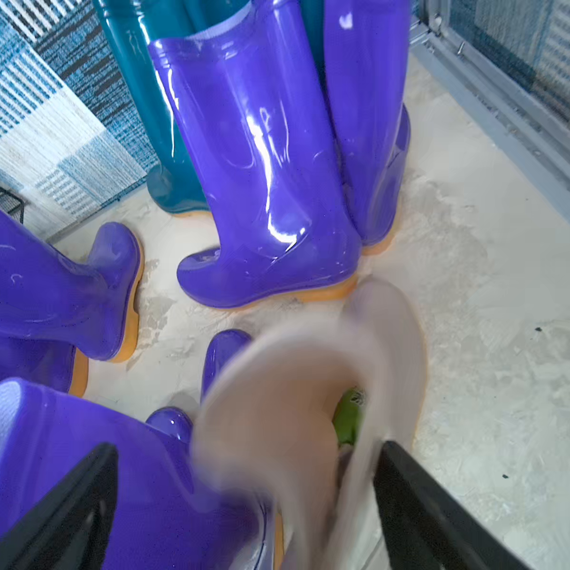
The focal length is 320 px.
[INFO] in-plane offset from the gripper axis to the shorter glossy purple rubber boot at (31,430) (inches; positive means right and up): (-3.5, -0.9)
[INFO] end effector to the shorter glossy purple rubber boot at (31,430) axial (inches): 1.2
